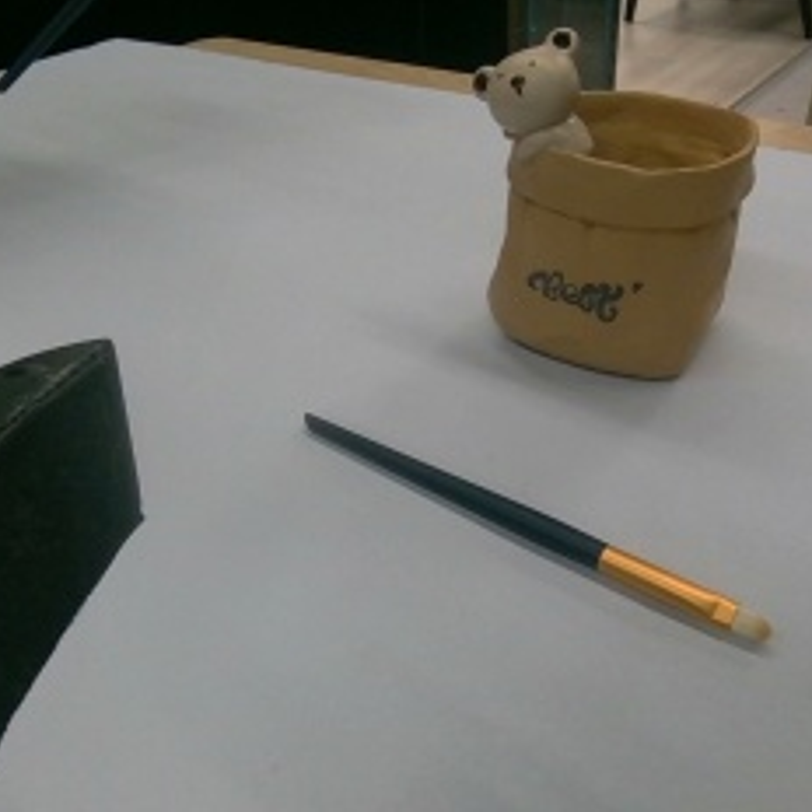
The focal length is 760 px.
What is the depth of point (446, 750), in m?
0.165
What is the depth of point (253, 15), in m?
1.469
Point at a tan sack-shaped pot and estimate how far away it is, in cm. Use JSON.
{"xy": [624, 236], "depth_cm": 23.1}
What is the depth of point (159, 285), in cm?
33.5
